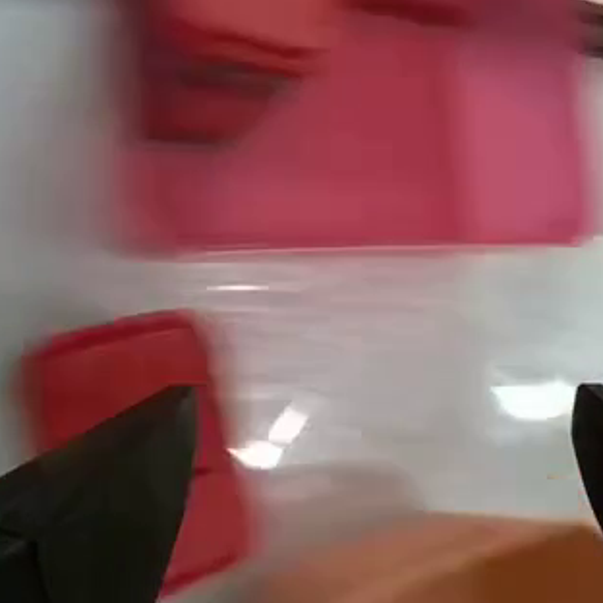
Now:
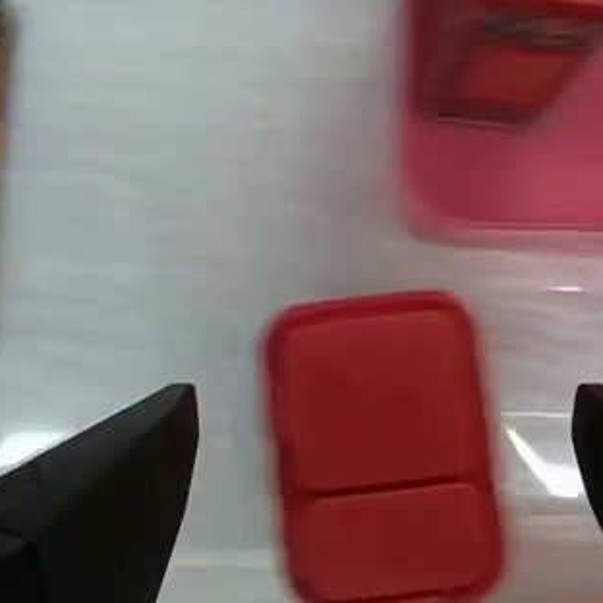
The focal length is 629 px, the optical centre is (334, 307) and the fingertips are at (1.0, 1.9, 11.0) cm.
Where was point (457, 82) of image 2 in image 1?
[171, 116]
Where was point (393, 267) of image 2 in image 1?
[118, 279]
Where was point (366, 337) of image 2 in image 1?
[130, 354]
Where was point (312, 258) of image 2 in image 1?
[35, 275]
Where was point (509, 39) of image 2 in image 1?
[214, 86]
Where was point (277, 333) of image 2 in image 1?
[40, 361]
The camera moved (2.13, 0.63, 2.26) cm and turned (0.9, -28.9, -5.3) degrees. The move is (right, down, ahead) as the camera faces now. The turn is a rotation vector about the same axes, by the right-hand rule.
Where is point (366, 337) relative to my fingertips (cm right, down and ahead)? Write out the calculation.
Match in image 1: (130, 354)
Lens distortion: small
With the camera's turn undone = (130, 354) rotated by (-0.9, 28.9, 5.3) degrees = (451, 359)
Parallax in x = 451 − 366 = 85 px
Pixels from centre = 451 − 334 = 117 px
Depth = (focal length × move right − pixels from centre × move ahead) ÷ parallax = (629 × 2.13 − 117 × 2.26) ÷ 85 = (1339.77 − 264.42) ÷ 85 = 1075.35 ÷ 85 = 12.7 cm
Right of the camera = (x − centre x) × depth ÷ focal length = (366 − 334) × 12.7 ÷ 629 = 0.6 cm
Down from the camera = (y − centre y) × depth ÷ focal length = (337 − 307) × 12.7 ÷ 629 = 0.6 cm
Offset = (right, down, depth) − fingertips = (0.6, 0.6, 12.7) − (1.0, 1.9, 11.0) = (-0.4, -1.3, 1.7) cm
Between the fingers? no
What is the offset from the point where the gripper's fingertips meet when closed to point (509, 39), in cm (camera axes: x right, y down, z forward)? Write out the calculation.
Match in image 1: (214, 86)
Lens distortion: small
With the camera's turn undone = (214, 86) rotated by (-0.9, 28.9, 5.3) degrees = (561, 93)
Parallax in y = 93 − 39 = 54 px
Pixels from centre = 93 − 307 = -214 px
Depth = (focal length × move down − pixels from centre × move ahead) ÷ parallax = (629 × 0.63 − (-214) × 2.26) ÷ 54 = (396.27 − (-483.64)) ÷ 54 = 879.91 ÷ 54 = 16.3 cm
Right of the camera = (x − centre x) × depth ÷ focal length = (509 − 334) × 16.3 ÷ 629 = 4.5 cm
Down from the camera = (y − centre y) × depth ÷ focal length = (39 − 307) × 16.3 ÷ 629 = -6.9 cm
Offset = (right, down, depth) − fingertips = (4.5, -6.9, 16.3) − (1.0, 1.9, 11.0) = (3.5, -8.8, 5.3) cm
Between the fingers? no
